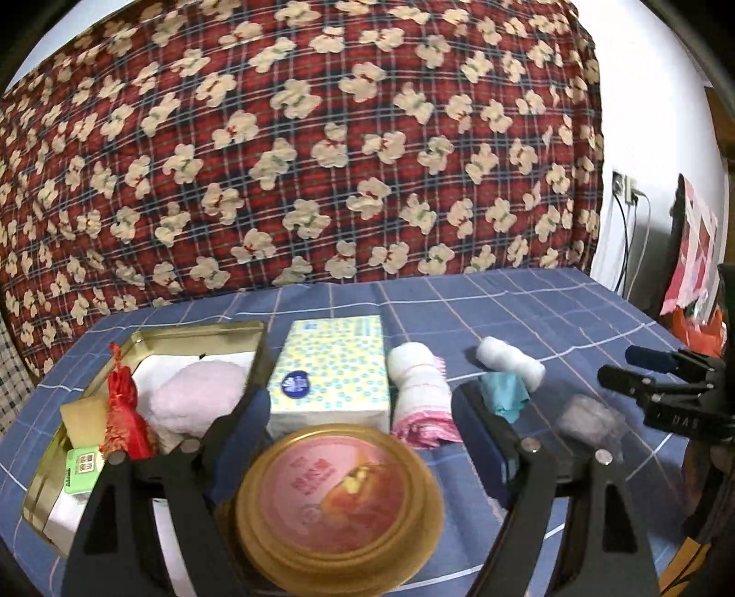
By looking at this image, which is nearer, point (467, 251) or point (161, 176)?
point (161, 176)

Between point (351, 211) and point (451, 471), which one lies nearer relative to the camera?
point (451, 471)

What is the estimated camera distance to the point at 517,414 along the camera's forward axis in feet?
0.64

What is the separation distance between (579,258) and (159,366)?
0.87 m

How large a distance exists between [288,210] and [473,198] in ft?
1.12

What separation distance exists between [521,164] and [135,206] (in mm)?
741

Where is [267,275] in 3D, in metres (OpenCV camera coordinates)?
(-0.163, -0.069, 0.478)

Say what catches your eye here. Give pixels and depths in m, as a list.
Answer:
- round gold lid [338, 501]: 0.117 m

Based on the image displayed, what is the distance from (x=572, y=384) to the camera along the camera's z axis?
0.779 feet

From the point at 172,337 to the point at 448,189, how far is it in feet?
1.65

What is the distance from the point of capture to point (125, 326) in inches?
15.62

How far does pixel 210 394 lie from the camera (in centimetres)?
16.9

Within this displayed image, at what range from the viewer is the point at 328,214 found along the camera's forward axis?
1.452 ft

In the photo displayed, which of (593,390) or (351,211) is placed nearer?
(593,390)

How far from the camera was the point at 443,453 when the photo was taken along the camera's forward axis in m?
0.19

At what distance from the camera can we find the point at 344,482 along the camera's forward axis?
127 mm

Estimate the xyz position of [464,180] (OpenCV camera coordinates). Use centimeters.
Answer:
(19.8, -25.2, 45.8)

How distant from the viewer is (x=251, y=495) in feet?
0.38
